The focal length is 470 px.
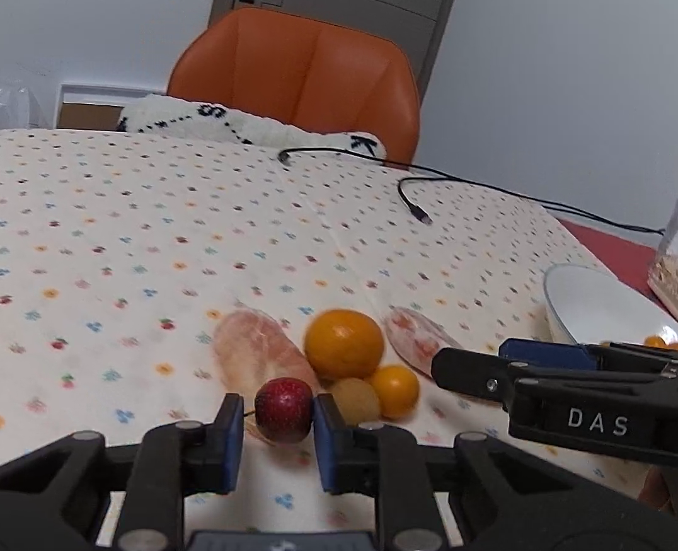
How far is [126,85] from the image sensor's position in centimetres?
142.3

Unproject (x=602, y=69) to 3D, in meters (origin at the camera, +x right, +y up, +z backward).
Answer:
(0.705, 0.538, -1.004)

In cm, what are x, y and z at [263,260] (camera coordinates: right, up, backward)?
(-4.9, 1.0, -29.9)

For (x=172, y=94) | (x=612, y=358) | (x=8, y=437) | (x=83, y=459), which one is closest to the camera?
(x=83, y=459)

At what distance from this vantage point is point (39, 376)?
16.7 cm

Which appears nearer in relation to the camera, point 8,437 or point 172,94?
point 8,437

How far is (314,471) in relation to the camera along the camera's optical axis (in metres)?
0.18

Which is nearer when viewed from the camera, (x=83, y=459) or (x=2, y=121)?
(x=83, y=459)

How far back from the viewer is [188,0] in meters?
1.34

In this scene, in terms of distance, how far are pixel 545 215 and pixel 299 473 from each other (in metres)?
0.57

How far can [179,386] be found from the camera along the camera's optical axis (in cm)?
19.2

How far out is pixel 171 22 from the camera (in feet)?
4.46

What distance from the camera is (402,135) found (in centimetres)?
81.1

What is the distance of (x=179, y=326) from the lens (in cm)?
22.5

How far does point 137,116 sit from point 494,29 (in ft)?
4.09

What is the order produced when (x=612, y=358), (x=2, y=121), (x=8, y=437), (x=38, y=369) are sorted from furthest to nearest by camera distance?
1. (x=2, y=121)
2. (x=612, y=358)
3. (x=38, y=369)
4. (x=8, y=437)

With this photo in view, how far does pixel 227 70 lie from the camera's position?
80.7 centimetres

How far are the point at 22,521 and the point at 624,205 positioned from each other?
1.20m

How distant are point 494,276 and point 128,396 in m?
0.31

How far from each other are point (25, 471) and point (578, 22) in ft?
4.75

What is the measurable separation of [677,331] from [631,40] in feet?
3.14

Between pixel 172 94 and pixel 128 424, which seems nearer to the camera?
pixel 128 424

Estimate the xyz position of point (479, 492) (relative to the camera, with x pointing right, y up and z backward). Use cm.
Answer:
(2.7, -3.9, -7.7)
